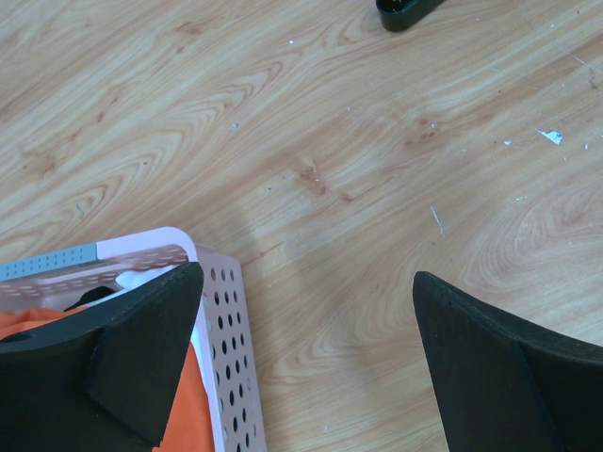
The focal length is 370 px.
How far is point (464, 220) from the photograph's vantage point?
0.251 metres

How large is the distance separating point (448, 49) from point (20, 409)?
0.304m

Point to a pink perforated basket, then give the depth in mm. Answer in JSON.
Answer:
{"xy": [226, 330], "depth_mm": 230}

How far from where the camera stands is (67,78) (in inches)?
13.84

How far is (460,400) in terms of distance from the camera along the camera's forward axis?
101 millimetres

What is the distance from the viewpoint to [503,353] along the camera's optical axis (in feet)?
0.261

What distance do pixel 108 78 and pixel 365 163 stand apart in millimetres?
255

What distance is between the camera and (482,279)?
243 mm

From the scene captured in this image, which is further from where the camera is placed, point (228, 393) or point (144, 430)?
point (228, 393)

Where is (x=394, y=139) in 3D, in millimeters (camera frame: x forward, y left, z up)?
(269, -64, 66)

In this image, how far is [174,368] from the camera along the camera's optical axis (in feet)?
0.402

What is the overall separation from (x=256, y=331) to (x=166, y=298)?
0.170 m

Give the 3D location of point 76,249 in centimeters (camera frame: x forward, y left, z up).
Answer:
(22.2, 14.1, -1.2)

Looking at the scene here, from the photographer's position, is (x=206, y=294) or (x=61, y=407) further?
(x=206, y=294)

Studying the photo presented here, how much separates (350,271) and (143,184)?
192mm

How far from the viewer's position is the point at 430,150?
262 millimetres

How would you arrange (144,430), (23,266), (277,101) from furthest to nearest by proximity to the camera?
(277,101) → (23,266) → (144,430)

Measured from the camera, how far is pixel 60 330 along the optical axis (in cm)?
7.9
